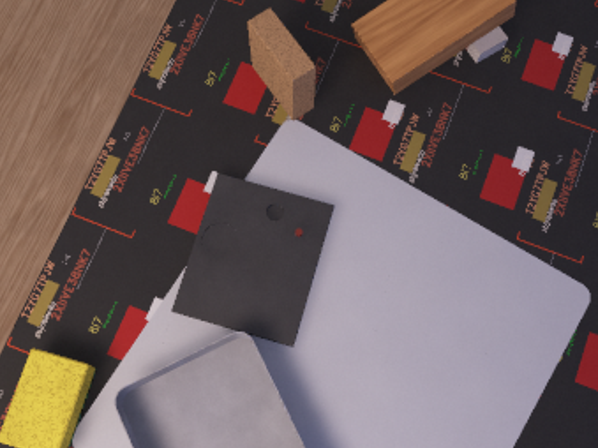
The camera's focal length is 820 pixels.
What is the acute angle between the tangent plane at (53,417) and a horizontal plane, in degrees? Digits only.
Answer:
0
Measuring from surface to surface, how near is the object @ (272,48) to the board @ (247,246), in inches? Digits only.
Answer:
3.6
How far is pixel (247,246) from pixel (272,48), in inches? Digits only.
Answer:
8.9
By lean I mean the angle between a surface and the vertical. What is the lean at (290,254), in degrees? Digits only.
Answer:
90
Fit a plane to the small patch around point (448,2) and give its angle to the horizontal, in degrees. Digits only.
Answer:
13
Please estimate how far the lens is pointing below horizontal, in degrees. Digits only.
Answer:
74
